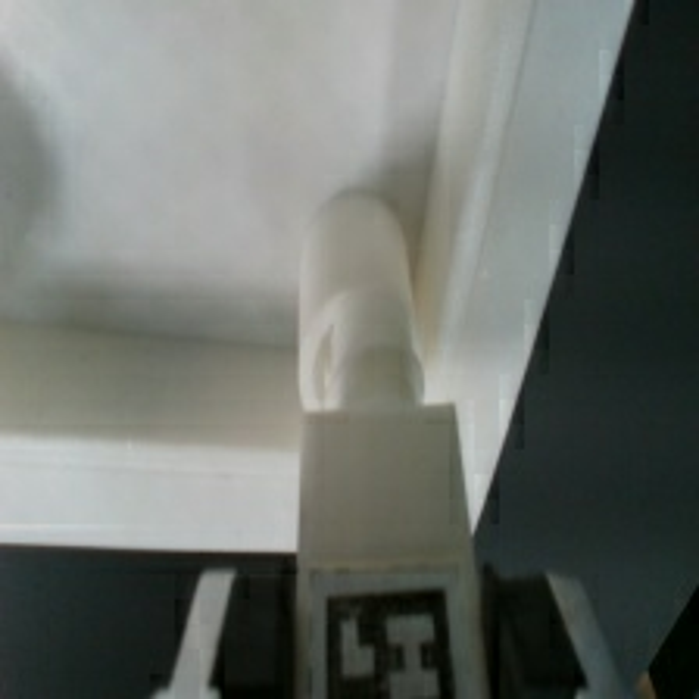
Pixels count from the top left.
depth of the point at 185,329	15.2 cm.
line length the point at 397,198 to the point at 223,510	7.3 cm.
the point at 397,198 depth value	14.2 cm.
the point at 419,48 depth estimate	12.6 cm.
